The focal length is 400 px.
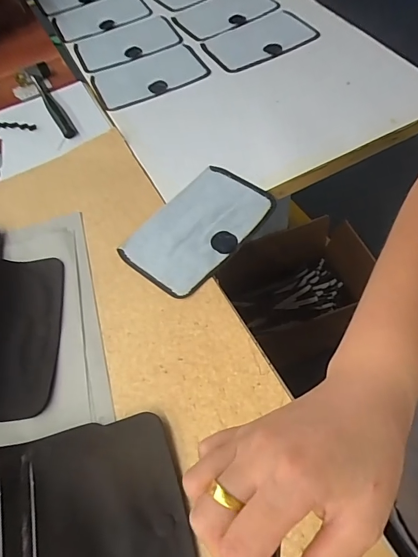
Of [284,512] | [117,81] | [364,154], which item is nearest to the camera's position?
[284,512]

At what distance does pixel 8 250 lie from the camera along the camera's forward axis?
1.931 ft

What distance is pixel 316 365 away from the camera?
1.063 meters

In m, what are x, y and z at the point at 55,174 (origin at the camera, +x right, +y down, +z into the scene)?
(-0.258, -0.175, 0.666)

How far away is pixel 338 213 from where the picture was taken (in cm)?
109.5

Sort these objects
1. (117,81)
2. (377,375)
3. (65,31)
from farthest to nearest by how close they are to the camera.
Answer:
(65,31), (117,81), (377,375)

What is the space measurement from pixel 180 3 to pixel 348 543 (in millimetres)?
1083

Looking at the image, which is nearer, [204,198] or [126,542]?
[126,542]

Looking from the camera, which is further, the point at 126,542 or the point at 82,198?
the point at 82,198

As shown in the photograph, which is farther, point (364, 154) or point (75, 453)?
point (364, 154)

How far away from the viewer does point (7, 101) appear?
79.6 cm

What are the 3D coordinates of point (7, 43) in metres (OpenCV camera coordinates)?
(-0.463, -0.537, 0.907)

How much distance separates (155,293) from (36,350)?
0.169m

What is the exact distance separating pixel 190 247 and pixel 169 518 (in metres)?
0.332

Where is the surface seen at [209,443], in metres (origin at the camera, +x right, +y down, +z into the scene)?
(0.000, 0.091, 0.218)

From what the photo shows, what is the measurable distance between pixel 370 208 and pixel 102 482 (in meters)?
0.969

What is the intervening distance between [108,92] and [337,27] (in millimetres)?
487

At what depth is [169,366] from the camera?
1.588 feet

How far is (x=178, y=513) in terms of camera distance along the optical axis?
1.301ft

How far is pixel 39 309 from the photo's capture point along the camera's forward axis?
21.21 inches

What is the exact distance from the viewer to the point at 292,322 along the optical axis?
1089mm

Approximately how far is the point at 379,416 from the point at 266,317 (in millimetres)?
916

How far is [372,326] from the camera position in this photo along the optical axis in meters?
0.235
